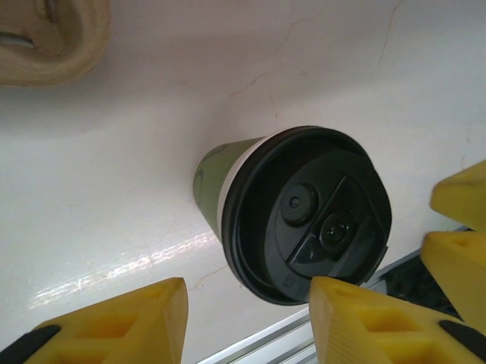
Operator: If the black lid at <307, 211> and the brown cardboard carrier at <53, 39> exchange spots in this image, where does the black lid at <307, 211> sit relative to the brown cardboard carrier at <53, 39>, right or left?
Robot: left
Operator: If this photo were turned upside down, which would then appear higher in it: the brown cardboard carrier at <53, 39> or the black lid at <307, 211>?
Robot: the black lid
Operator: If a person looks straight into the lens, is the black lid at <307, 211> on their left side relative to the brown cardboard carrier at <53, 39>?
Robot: yes
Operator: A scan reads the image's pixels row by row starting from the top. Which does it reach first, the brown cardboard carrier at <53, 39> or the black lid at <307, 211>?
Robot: the brown cardboard carrier
